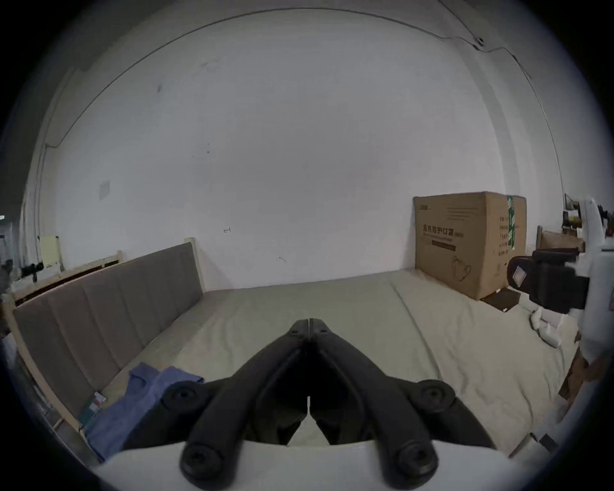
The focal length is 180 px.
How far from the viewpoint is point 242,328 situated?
2.192ft

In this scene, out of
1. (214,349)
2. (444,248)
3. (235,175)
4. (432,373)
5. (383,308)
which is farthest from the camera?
(235,175)

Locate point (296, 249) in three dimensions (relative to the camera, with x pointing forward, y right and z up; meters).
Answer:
(1.114, -0.068, -0.019)

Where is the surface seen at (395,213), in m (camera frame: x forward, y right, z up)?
(1.098, 0.582, 0.218)

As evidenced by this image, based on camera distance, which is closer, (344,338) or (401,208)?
(344,338)

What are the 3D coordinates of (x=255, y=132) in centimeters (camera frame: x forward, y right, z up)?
(97.2, -32.4, 71.4)

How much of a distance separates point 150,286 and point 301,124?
121.2cm

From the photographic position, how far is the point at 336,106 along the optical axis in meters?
0.953

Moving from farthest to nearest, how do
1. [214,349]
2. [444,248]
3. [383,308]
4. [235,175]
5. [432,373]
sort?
[235,175]
[444,248]
[383,308]
[214,349]
[432,373]

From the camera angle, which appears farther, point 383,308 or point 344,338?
point 383,308

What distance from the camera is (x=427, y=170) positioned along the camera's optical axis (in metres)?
1.035

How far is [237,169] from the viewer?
101.3 cm

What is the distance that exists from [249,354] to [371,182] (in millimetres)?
1106

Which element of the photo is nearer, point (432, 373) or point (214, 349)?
point (432, 373)

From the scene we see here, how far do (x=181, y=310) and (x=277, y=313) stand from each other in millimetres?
551

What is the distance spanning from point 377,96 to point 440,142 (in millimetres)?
588

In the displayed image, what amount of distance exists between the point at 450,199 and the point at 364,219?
1.765ft

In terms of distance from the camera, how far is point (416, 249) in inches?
44.90

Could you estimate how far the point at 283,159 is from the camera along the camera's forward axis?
1015mm

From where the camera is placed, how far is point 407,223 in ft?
3.650

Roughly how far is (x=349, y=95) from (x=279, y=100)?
467 mm

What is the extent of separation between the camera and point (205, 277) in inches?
44.23

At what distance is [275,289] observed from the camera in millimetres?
1057
